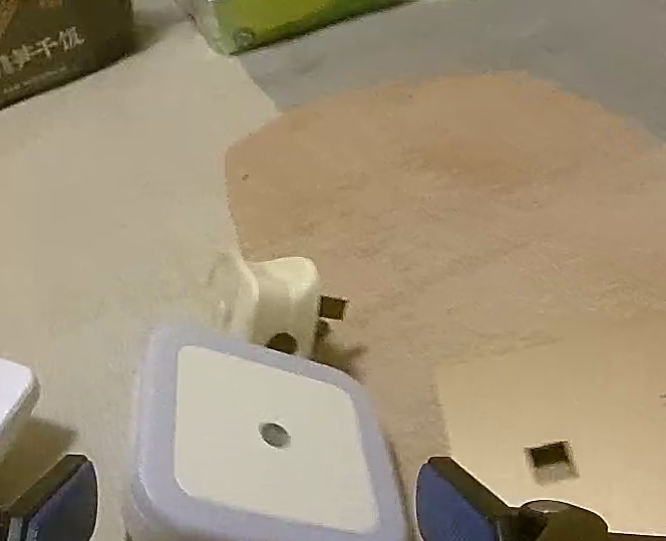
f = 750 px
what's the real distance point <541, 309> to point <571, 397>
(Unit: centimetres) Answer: Roughly 4.8 centimeters
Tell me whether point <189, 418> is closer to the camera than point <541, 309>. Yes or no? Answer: Yes
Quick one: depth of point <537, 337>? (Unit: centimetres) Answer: Roughly 23.0 centimeters
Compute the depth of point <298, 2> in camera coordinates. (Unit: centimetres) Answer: Roughly 47.2 centimeters
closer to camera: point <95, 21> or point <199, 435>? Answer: Point <199, 435>
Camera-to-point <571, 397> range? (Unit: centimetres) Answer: Roughly 19.7 centimeters
